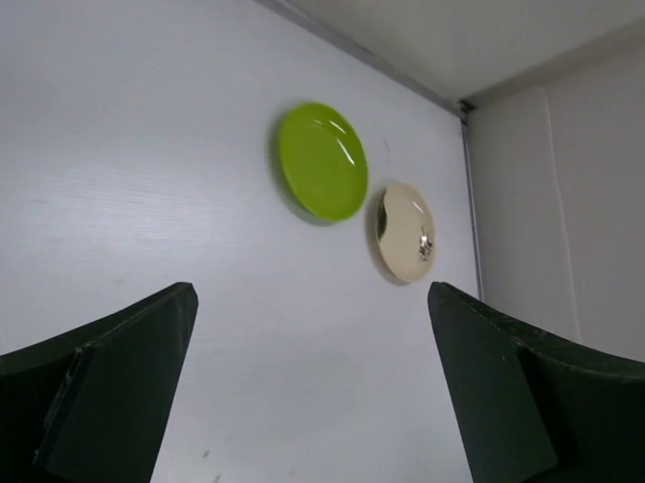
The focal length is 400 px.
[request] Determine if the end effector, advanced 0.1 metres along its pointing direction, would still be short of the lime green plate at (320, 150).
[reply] Yes.
